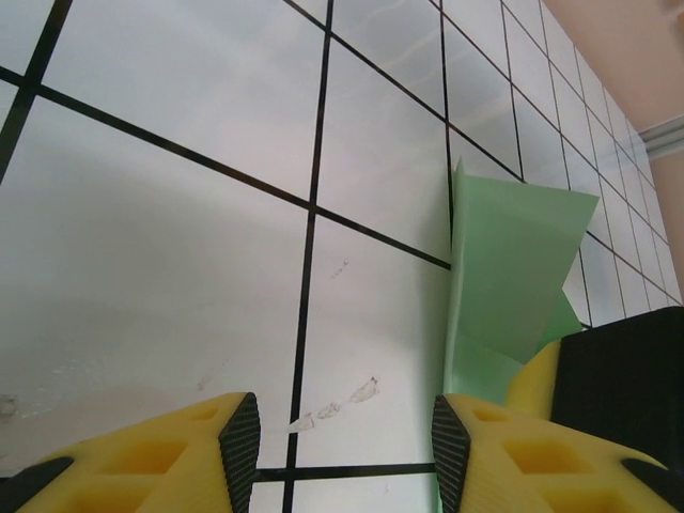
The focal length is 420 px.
Input: Quick check: fingertips to the mint-green paper sheet at (493, 307), along the approach axis, how far? Round it.
Output: 0.11 m
Input: The mint-green paper sheet at (493, 307) is on the left or the right of the end effector?
Output: Right
